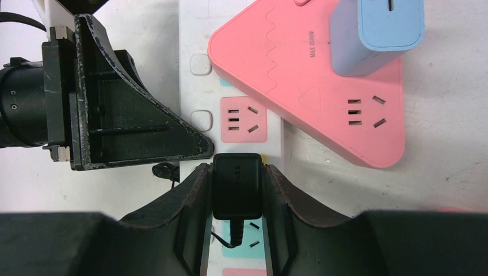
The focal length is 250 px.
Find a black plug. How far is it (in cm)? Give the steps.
Location: (237, 167)
Edges: (237, 153), (237, 245)
Apparent size = 245 - 153 = 92 px
Actual size: about 5.2 cm
Depth = focal length * actual size / apparent size = 250 * 5.2 / 92 = 14.1 cm
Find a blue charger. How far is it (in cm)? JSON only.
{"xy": [377, 26], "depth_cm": 10.6}
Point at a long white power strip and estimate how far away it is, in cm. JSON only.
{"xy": [243, 127], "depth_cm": 18.4}
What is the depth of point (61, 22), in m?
0.165
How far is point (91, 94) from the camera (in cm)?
16.2
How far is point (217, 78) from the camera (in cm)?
18.6
